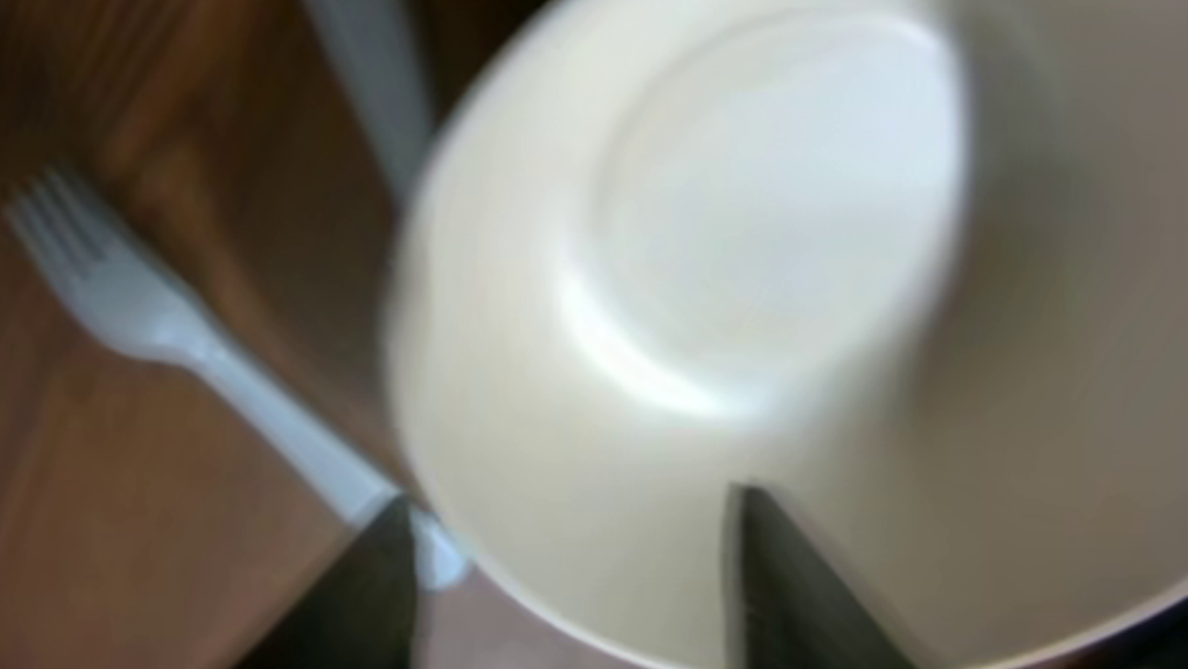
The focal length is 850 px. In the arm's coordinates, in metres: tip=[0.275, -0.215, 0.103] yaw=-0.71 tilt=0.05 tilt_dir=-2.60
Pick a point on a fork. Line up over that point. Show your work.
Fork: pixel (121, 292)
Where the gripper would land: (564, 161)
Error right in the picture ≈ -0.105 m
Error up in the picture ≈ -0.034 m
Picture right, in the arm's axes = (cos(yaw), sin(yaw)) = (cos(-0.71), sin(-0.71)) = (0.758, -0.652)
Picture up, in the arm's axes = (-sin(yaw), cos(yaw)) = (0.652, 0.758)
Move = error right · picture right + error up · picture up = -0.105 · (0.758, -0.652) + (-0.034) · (0.652, 0.758) = (-0.102, 0.043) m
Goal = tip + move = (0.275, -0.215) + (-0.102, 0.043) = (0.173, -0.172) m
Length of the move = √((-0.102)² + 0.043²) = 0.111 m
Lined up to begin with (within 0.02 m)? 0.111 ≥ 0.02, so no
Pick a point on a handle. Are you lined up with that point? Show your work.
Handle: pixel (326, 460)
Where the gripper would land: (564, 161)
Error right in the picture ≈ -0.065 m
Error up in the picture ≈ -0.093 m
Picture right, in the arm's axes = (cos(yaw), sin(yaw)) = (cos(-0.71), sin(-0.71)) = (0.758, -0.652)
Picture up, in the arm's axes = (-sin(yaw), cos(yaw)) = (0.652, 0.758)
Move = error right · picture right + error up · picture up = -0.065 · (0.758, -0.652) + (-0.093) · (0.652, 0.758) = (-0.110, -0.028) m
Goal = tip + move = (0.275, -0.215) + (-0.110, -0.028) = (0.165, -0.243) m
Length of the move = √((-0.110)² + (-0.028)²) = 0.114 m
Lined up (within 0.02 m)? 0.114 ≥ 0.02, so no
